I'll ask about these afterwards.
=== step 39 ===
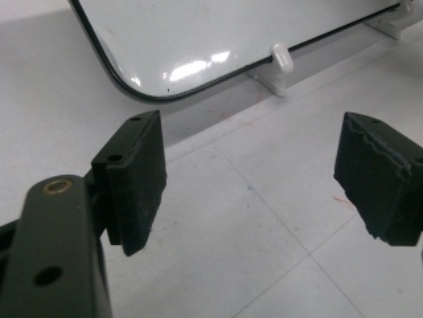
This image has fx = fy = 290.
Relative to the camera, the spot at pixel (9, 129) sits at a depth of 7.7 inches.
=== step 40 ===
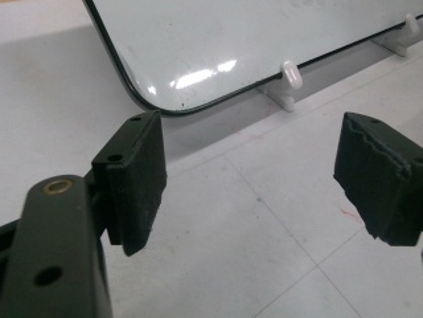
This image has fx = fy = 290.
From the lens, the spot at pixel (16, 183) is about 7.1 inches away.
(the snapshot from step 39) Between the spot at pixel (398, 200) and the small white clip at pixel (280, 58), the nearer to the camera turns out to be the spot at pixel (398, 200).
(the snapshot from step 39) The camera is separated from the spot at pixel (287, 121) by 8.1 inches.
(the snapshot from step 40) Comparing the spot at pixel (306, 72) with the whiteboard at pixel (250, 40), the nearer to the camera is the whiteboard at pixel (250, 40).
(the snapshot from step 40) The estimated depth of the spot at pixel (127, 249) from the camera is 3.4 inches.
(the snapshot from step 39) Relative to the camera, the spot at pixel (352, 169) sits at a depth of 3.8 inches.
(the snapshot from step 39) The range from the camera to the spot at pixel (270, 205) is 6.5 inches.
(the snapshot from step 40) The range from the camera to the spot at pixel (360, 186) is 3.6 inches.
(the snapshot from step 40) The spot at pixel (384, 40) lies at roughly 11.6 inches from the camera.
